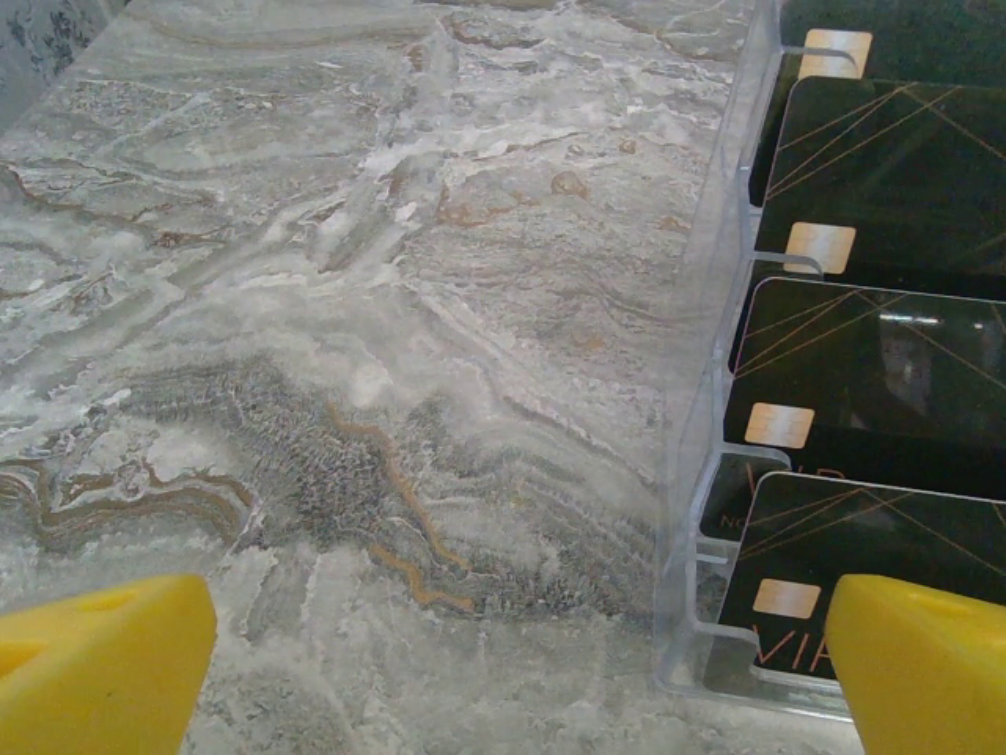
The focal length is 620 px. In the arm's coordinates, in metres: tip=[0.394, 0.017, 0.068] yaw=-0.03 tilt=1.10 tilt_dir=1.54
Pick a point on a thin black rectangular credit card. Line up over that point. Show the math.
Thin black rectangular credit card: pixel (815, 530)
Spot straight below the gripper: (519, 683)
Offset right in the image: about 0.053 m
Offset up in the image: about 0.017 m
Image right, in the arm's axes = (cos(yaw), sin(yaw)) = (cos(-0.03), sin(-0.03)) = (1.000, -0.030)
Image up, in the arm's axes = (-sin(yaw), cos(yaw)) = (0.030, 1.000)
Move = offset right * image right + offset up * image up = 0.053 * (1.000, -0.030) + 0.017 * (0.030, 1.000) = (0.054, 0.015) m
Goal = tip + move = (0.394, 0.017) + (0.054, 0.015) = (0.448, 0.032) m
Length of the move = sqrt(0.054^2 + 0.015^2) = 0.056 m
Lined up before the move (within 0.02 m)? 0.056 >= 0.02, so no
